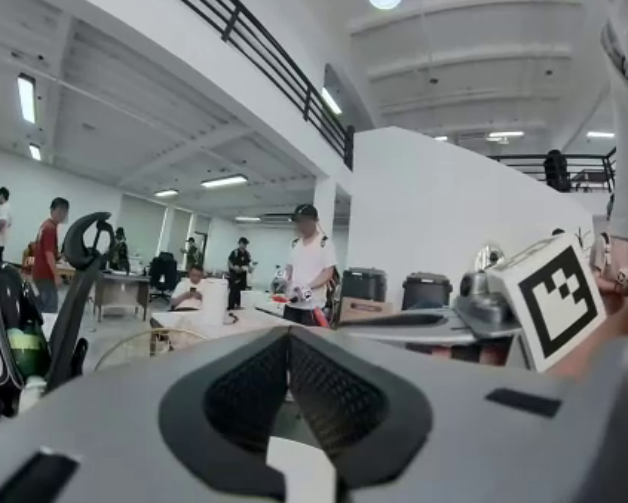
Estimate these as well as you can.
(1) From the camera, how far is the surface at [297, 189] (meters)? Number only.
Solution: 4.059
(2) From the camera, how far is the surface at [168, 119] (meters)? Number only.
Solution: 2.114
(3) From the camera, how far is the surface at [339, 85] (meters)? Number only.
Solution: 4.702
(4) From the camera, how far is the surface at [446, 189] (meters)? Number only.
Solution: 3.275
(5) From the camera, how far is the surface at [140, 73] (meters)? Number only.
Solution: 1.325
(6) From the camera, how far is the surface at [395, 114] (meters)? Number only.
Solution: 6.391
